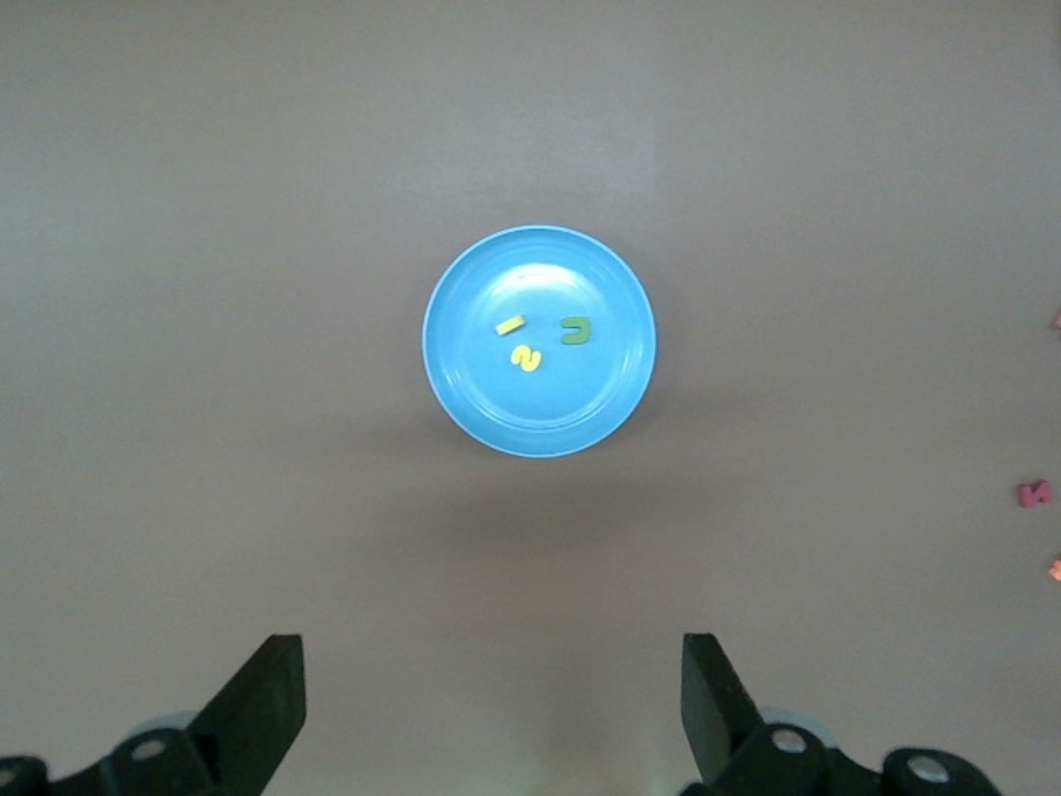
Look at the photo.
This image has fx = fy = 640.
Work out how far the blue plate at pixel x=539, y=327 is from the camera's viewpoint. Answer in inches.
About 22.1 inches
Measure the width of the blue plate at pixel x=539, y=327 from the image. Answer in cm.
About 19.8 centimeters
